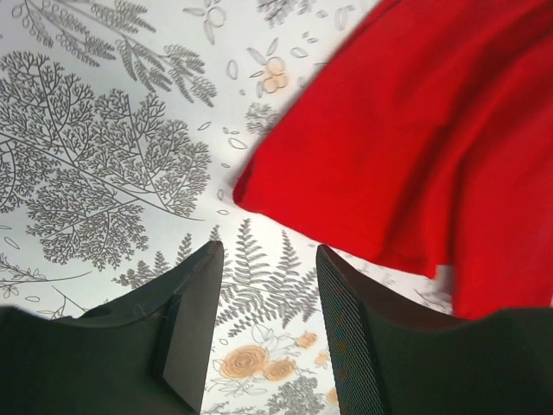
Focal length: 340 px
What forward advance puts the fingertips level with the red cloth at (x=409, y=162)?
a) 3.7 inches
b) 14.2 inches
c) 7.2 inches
a
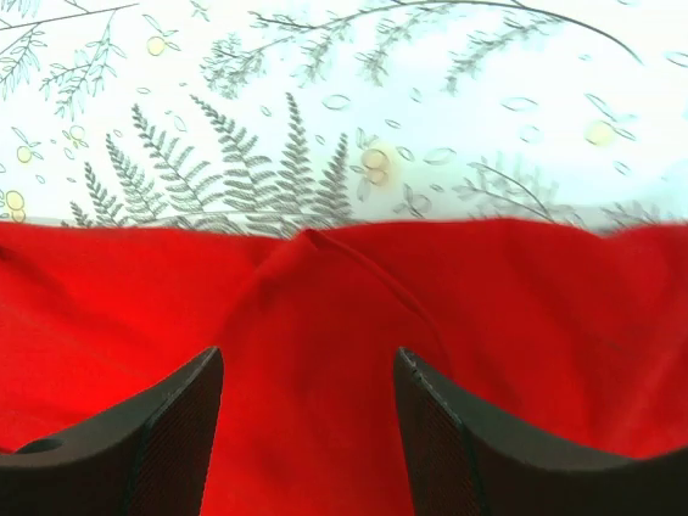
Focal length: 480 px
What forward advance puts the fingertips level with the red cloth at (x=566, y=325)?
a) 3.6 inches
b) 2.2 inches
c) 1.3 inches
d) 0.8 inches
d
